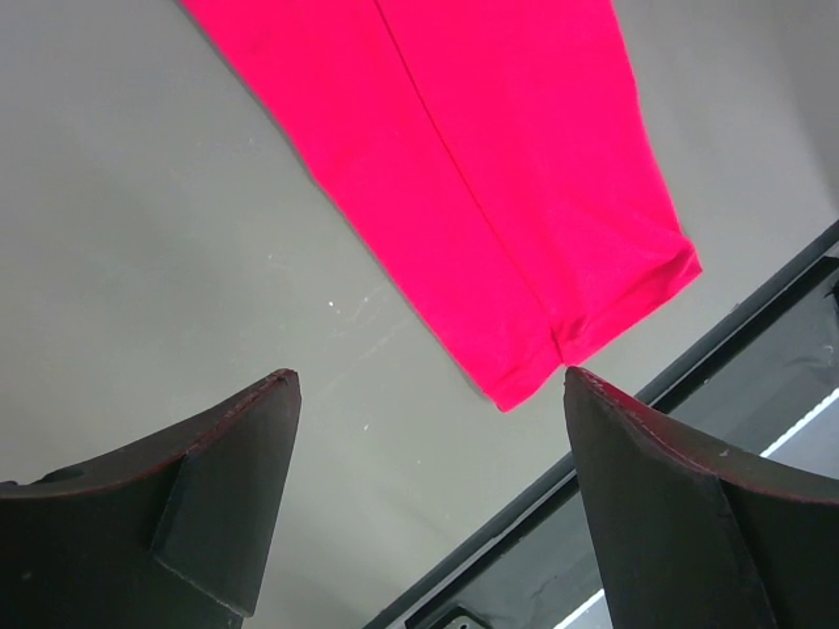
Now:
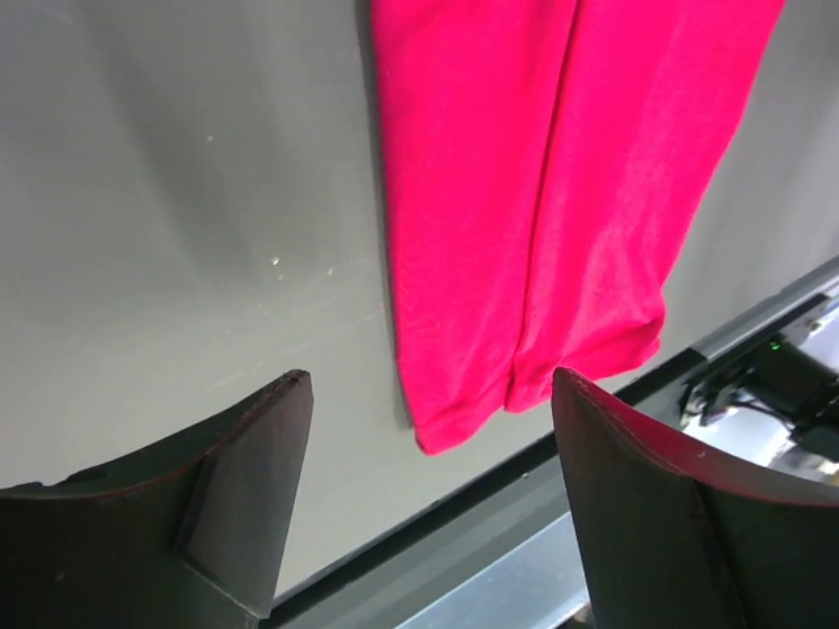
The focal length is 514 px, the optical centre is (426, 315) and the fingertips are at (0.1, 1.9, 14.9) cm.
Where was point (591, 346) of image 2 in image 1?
[619, 295]
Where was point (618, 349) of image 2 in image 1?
[647, 290]
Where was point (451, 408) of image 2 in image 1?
[509, 373]
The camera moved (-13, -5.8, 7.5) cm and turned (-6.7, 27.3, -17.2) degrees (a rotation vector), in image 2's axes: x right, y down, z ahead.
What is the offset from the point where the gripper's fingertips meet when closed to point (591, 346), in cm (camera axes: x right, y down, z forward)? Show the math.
Same point in image 1: (619, 295)
Lens distortion: small
With the camera's turn undone = (619, 295) rotated by (6.7, -27.3, 17.2) degrees = (375, 256)
Shift in x = 375 − 591 = -216 px
Pixels from centre = 375 − 426 = -51 px
Depth = (focal length × move right − pixels from centre × move ahead) ÷ shift = (514 × (-13) − (-51) × 7.5) ÷ (-216) = (-6682 − (-382.5)) ÷ (-216) = -6299.5 ÷ (-216) = 29.2 cm
Right of the camera = (x − centre x) × depth ÷ focal length = (591 − 426) × 29.2 ÷ 514 = 9.4 cm
Down from the camera = (y − centre y) × depth ÷ focal length = (346 − 315) × 29.2 ÷ 514 = 1.8 cm
From the fingertips = (right, down, depth) − fingertips = (9.4, 1.8, 29.2) − (0.1, 1.9, 14.9) = (9.3, -0.1, 14.3) cm
Is that point where the fingertips would close? no
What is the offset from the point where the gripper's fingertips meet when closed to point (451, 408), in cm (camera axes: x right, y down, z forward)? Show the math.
Same point in image 1: (509, 373)
Lens distortion: small
With the camera's turn undone = (509, 373) rotated by (6.7, -27.3, 17.2) degrees = (249, 298)
Shift in x = 249 − 451 = -202 px
Pixels from centre = 249 − 426 = -177 px
Depth = (focal length × move right − pixels from centre × move ahead) ÷ shift = (514 × (-13) − (-177) × 7.5) ÷ (-202) = (-6682 − (-1327.5)) ÷ (-202) = -5354.5 ÷ (-202) = 26.5 cm
Right of the camera = (x − centre x) × depth ÷ focal length = (451 − 426) × 26.5 ÷ 514 = 1.3 cm
Down from the camera = (y − centre y) × depth ÷ focal length = (408 − 315) × 26.5 ÷ 514 = 4.8 cm
From the fingertips = (right, down, depth) − fingertips = (1.3, 4.8, 26.5) − (0.1, 1.9, 14.9) = (1.2, 2.9, 11.6) cm
Is that point where the fingertips would close? no
